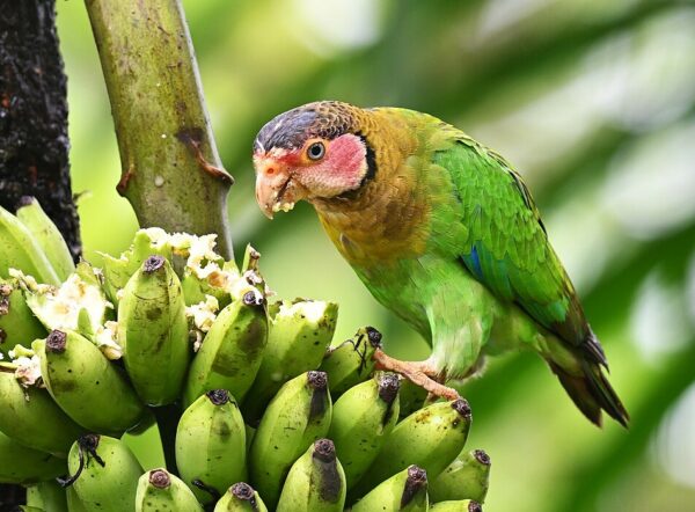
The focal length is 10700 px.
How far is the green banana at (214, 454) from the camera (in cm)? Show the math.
Opposite edges: (211, 390), (210, 504)
Actual size ≈ 4.7 cm
Size in the image = √((211 - 210)² + (504 - 390)²) = 114 px
Depth = focal length · actual size / size in the image = 10700 · 4.7 / 114 = 441.1 cm
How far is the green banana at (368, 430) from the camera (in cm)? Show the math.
Opposite edges: (399, 377), (345, 474)
Actual size ≈ 4.6 cm
Size in the image = √((399 - 345)² + (474 - 377)²) = 111 px
Depth = focal length · actual size / size in the image = 10700 · 4.6 / 111 = 443.4 cm
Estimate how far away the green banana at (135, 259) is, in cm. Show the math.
Opposite edges: (103, 284), (169, 235)
Actual size ≈ 3.4 cm
Size in the image = √((169 - 103)² + (284 - 235)²) = 82 px
Depth = focal length · actual size / size in the image = 10700 · 3.4 / 82 = 443.7 cm
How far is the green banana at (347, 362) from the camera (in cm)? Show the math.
Opposite edges: (327, 376), (382, 337)
Actual size ≈ 2.8 cm
Size in the image = √((382 - 327)² + (376 - 337)²) = 67 px
Depth = focal length · actual size / size in the image = 10700 · 2.8 / 67 = 447.2 cm
